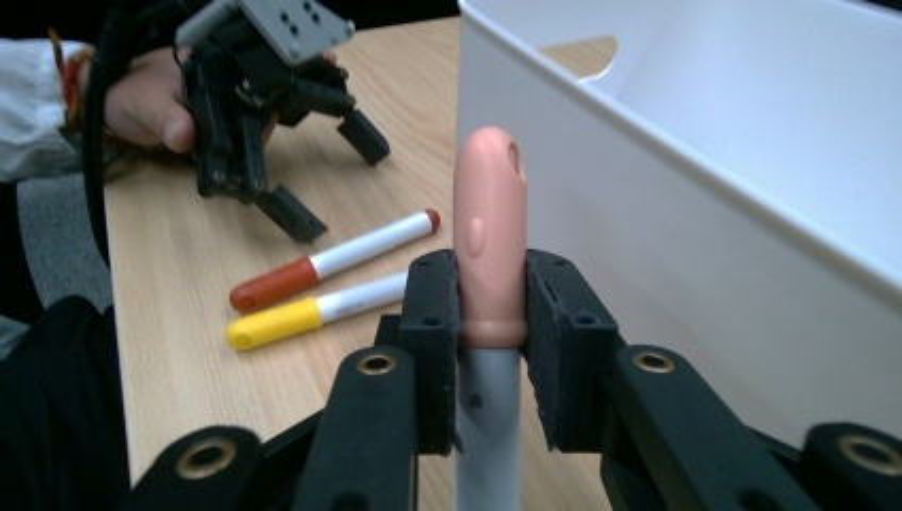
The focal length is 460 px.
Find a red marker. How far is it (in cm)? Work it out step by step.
Pixel: (303, 273)
Endpoints: (233, 303), (439, 216)
Span in the image = sqrt((439 - 233)**2 + (303 - 216)**2) = 224 px
Physical span ~ 13.2 cm
Distance from the camera = focal length * physical span / span in the image = 460 * 13.2 / 224 = 27.1 cm
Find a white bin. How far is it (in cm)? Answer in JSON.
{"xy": [764, 86], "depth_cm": 25.8}
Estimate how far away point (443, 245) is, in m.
0.30
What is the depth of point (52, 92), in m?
0.29
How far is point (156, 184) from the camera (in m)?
0.33
